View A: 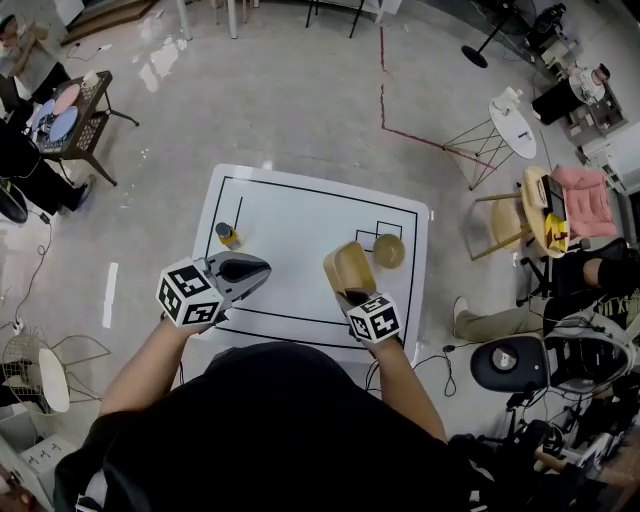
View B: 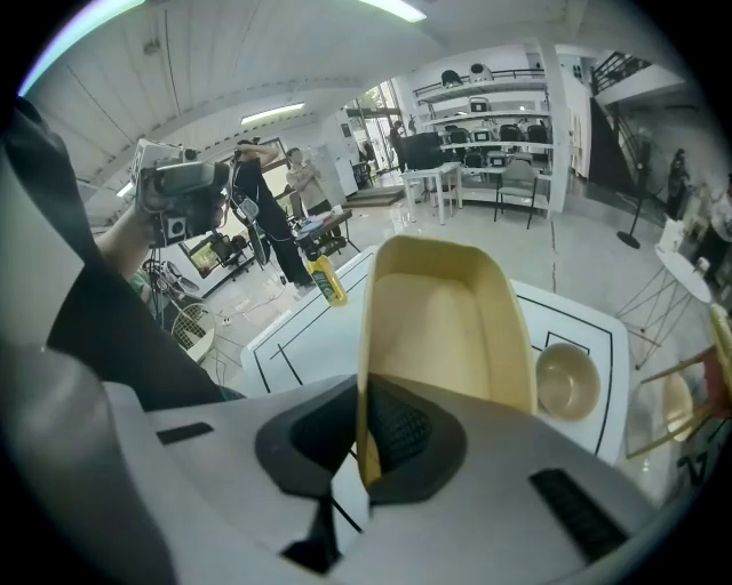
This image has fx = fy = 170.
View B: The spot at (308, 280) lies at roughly 204 cm from the camera.
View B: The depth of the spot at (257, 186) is 137 cm.
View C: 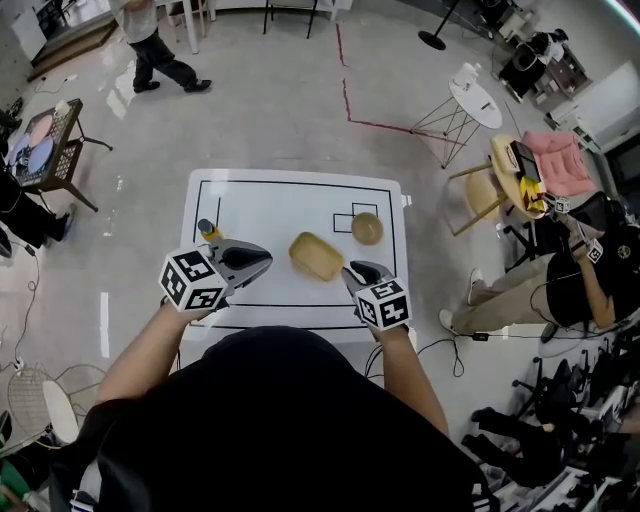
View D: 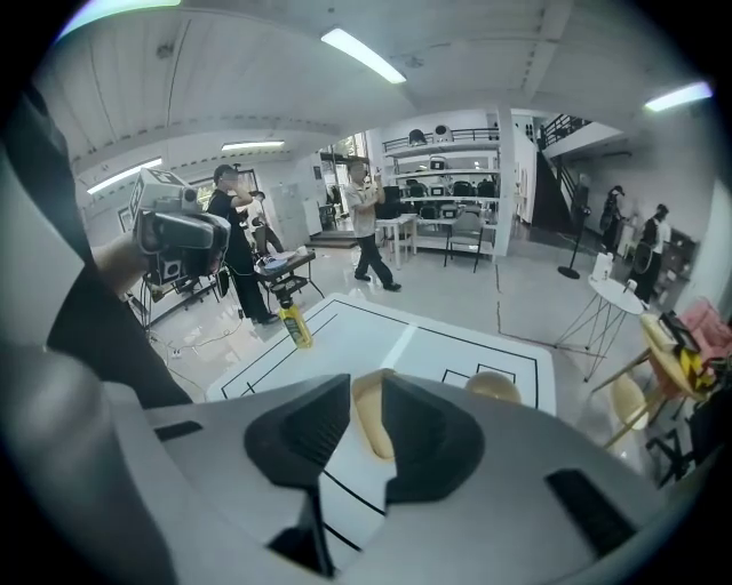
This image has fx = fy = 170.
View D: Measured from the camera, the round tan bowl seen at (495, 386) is 27 cm away.
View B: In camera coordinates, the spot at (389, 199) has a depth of 367 cm.
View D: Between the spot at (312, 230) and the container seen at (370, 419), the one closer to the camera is the container seen at (370, 419).
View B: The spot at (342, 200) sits 476 cm from the camera.
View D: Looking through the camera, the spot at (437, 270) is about 253 cm away.
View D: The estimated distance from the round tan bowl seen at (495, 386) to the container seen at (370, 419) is 27 cm.
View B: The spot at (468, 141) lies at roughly 187 cm from the camera.
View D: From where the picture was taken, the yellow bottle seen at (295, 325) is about 45 cm away.
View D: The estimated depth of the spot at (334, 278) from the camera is 279 cm.
